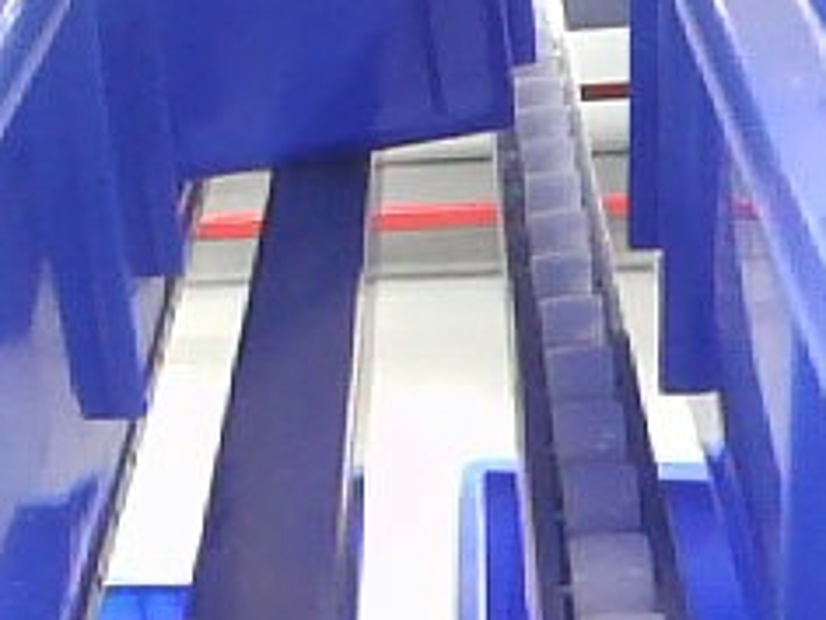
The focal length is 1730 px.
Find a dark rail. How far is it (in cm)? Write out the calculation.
Location: (274, 488)
Opposite edges: (208, 510), (355, 519)
Size in the image = √((355 - 208)² + (519 - 510)²) = 147 px
Physical size ≈ 4.1 cm
Distance from the camera = focal length · physical size / size in the image = 1730 · 4.1 / 147 = 48.3 cm
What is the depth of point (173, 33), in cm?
61.6
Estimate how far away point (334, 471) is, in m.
0.481
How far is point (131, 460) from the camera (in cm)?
51.0
